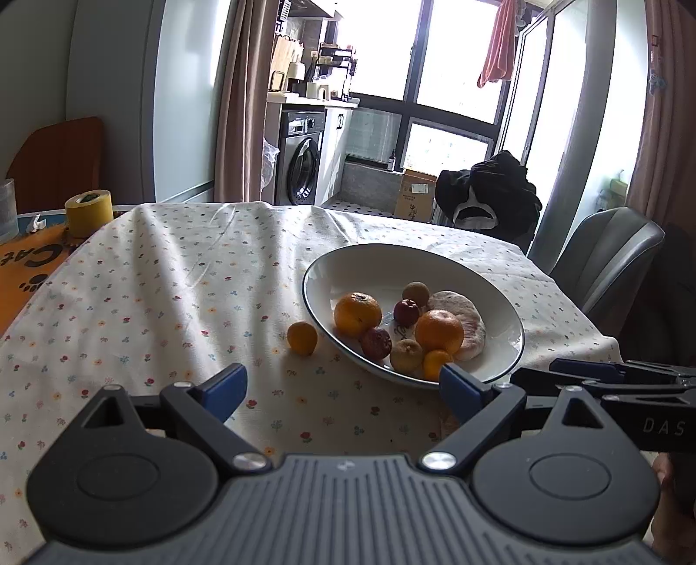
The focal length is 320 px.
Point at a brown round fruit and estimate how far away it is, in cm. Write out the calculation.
Location: (375, 342)
Endpoints: (371, 327), (381, 359)
Size in the image = √((381 - 371)² + (359 - 327)²) = 34 px
Physical size ≈ 2.6 cm
Depth = focal length × physical size / size in the image = 320 × 2.6 / 34 = 24.5 cm
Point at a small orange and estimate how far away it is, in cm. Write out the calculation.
Location: (356, 312)
Endpoints: (336, 326), (376, 301)
Size in the image = √((376 - 336)² + (326 - 301)²) = 47 px
Physical size ≈ 3.9 cm
Depth = focal length × physical size / size in the image = 320 × 3.9 / 47 = 26.6 cm
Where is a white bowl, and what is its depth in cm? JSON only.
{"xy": [375, 269], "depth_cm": 35.0}
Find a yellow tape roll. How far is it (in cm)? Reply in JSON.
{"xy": [88, 211], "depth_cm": 35.0}
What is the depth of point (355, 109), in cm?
260.4
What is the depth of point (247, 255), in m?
0.38
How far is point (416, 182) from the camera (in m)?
2.40
